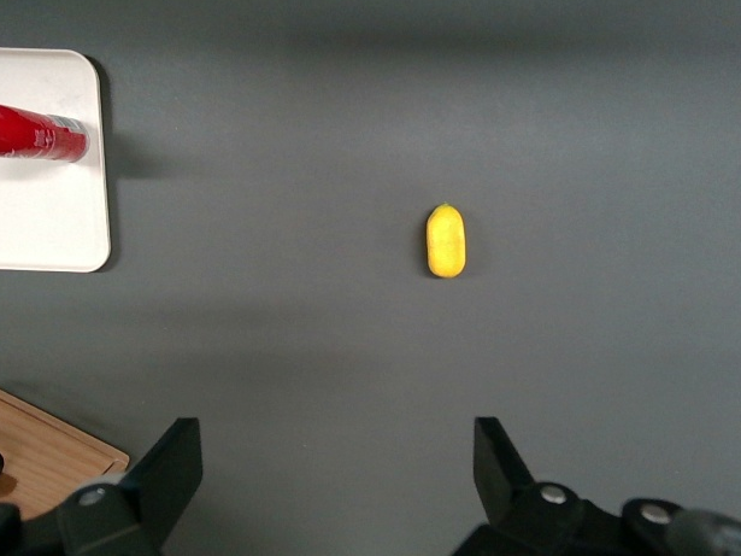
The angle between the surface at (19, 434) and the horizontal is 82 degrees.
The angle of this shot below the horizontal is 78 degrees.
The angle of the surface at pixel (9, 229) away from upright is 89 degrees.
